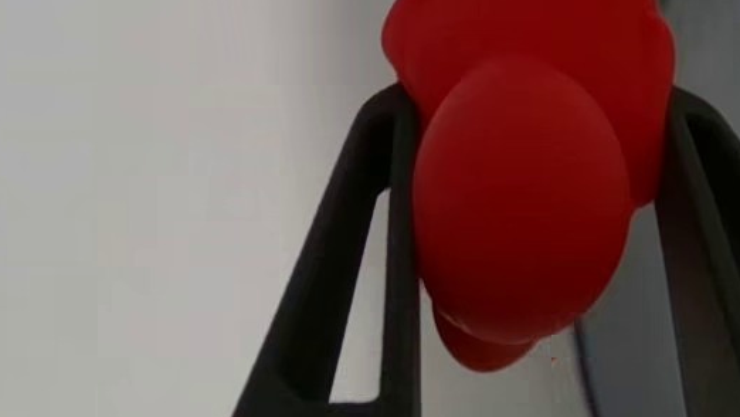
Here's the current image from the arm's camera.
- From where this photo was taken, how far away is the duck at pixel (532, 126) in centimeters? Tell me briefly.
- Roughly 9 centimetres from the viewpoint.
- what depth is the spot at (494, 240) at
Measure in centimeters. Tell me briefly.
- Roughly 10 centimetres from the viewpoint.
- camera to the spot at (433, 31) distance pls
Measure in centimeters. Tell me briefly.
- Its depth is about 11 centimetres.
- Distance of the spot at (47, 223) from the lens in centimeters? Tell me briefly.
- About 31 centimetres from the camera.
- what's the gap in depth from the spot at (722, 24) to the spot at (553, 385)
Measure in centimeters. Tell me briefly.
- Roughly 4 centimetres.
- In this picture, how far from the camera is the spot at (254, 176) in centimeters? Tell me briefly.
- 28 centimetres from the camera.
